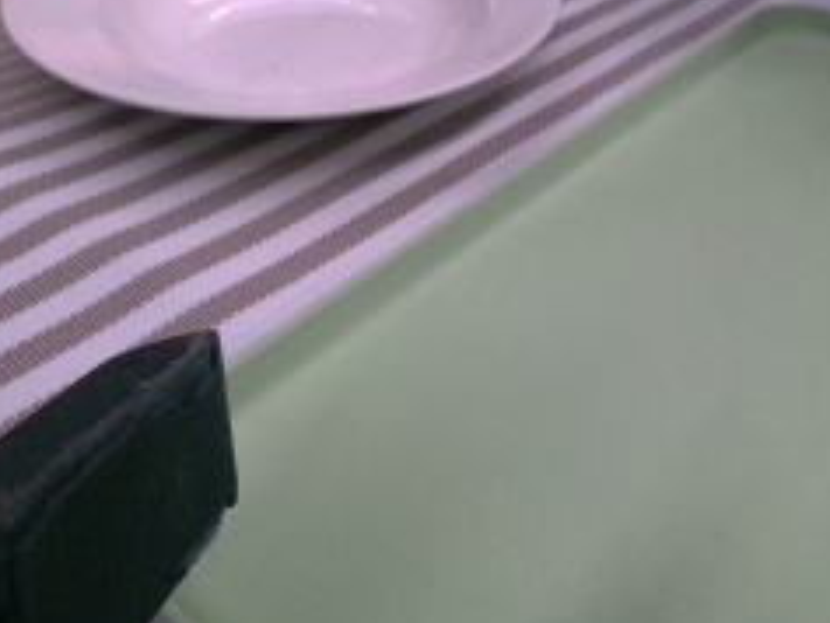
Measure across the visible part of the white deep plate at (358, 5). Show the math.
Physical size ≈ 20.8 cm
Edges: (1, 5), (558, 5)
Apparent size = 558 − 1 = 557 px
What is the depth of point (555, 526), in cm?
17.8
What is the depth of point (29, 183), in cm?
25.8
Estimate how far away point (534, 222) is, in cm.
25.7
